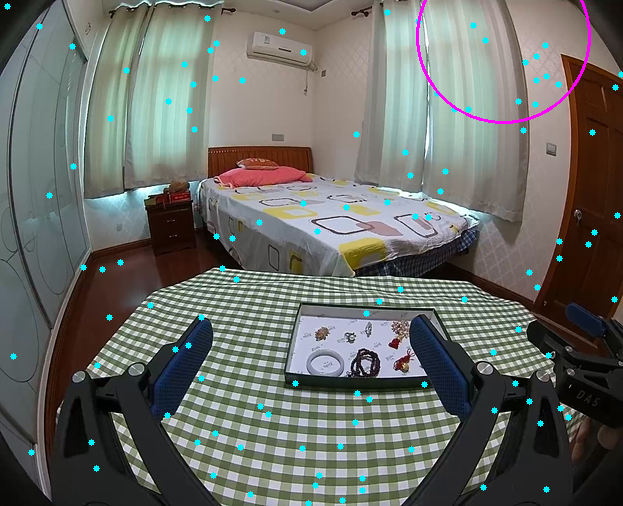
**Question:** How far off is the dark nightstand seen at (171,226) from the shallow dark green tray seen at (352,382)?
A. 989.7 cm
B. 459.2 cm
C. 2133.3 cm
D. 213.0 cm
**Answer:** D.

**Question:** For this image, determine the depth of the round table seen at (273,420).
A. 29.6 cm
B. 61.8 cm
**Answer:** A.

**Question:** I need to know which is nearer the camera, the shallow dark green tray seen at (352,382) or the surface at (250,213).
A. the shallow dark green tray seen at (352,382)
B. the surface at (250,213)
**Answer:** A.

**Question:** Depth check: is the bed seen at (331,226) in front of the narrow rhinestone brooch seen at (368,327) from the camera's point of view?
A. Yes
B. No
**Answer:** B.

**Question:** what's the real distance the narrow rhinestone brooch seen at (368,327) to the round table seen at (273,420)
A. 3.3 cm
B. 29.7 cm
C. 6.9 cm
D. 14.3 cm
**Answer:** B.

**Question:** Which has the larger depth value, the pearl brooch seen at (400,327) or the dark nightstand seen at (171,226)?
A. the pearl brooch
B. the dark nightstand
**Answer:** B.

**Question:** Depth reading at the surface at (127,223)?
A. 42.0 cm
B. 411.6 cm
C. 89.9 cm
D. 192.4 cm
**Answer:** D.

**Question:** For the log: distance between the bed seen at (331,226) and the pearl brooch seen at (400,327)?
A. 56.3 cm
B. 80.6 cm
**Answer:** A.

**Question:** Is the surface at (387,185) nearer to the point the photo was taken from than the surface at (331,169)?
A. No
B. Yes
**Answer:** B.

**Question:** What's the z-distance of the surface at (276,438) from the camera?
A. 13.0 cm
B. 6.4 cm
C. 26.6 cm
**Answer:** C.

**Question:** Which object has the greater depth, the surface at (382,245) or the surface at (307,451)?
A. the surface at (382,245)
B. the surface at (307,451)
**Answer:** A.

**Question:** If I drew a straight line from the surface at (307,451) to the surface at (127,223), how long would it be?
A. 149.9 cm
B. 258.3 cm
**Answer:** B.

